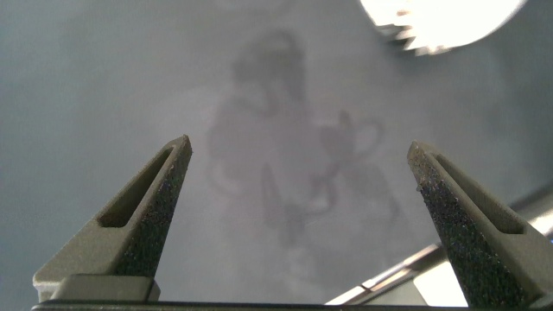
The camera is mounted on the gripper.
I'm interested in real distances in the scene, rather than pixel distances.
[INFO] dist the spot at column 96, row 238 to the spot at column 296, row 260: 26.3 centimeters
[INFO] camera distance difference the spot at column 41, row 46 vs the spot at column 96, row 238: 15.0 centimeters
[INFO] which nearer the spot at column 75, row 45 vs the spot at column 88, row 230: the spot at column 88, row 230
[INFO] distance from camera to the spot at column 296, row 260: 30.8 centimeters
